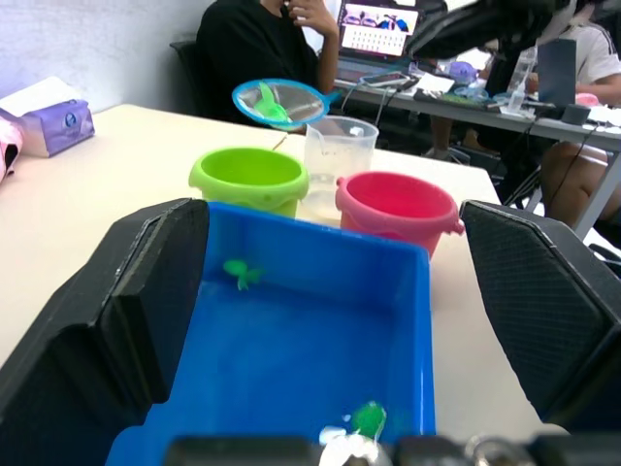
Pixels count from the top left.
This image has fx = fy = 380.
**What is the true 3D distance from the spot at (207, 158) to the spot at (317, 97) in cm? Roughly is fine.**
17 cm

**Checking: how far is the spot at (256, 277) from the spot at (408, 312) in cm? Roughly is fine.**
14 cm

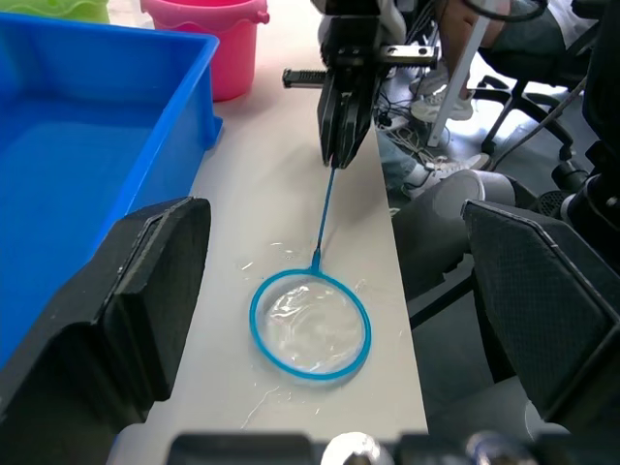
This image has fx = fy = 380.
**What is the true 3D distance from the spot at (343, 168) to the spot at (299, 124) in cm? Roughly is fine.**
10 cm

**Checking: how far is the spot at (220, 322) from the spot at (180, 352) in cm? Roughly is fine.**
15 cm

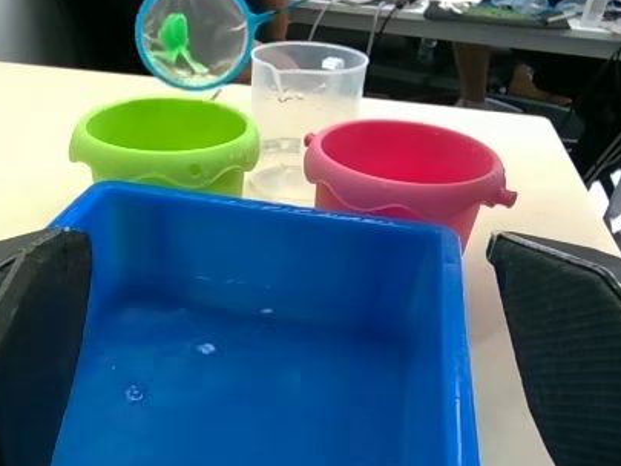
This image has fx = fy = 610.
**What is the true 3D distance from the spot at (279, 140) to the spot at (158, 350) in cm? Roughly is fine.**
22 cm

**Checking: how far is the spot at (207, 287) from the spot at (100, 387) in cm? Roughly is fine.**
8 cm

